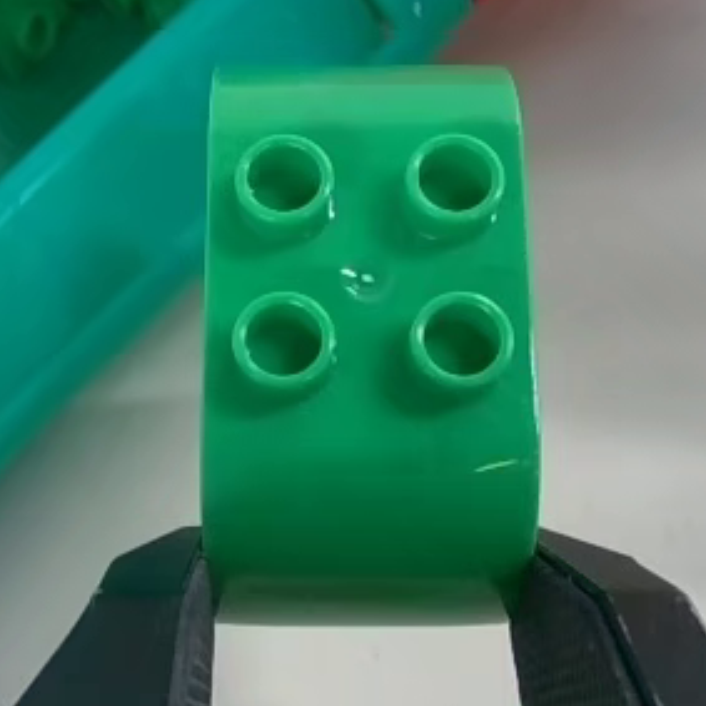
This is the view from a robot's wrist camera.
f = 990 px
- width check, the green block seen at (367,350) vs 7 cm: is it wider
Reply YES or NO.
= NO
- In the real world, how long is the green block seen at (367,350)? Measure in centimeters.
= 5.2
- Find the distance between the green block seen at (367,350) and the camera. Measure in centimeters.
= 8.8
